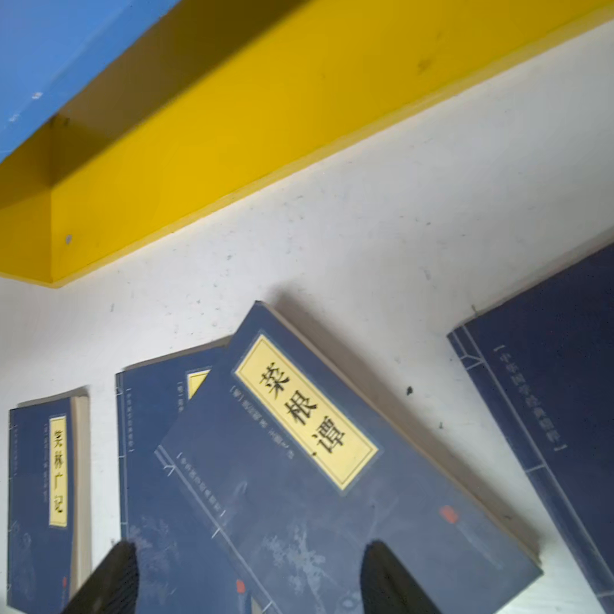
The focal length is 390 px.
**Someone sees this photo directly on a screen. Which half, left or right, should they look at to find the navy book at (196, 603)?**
left

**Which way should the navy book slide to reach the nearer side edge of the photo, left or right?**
left

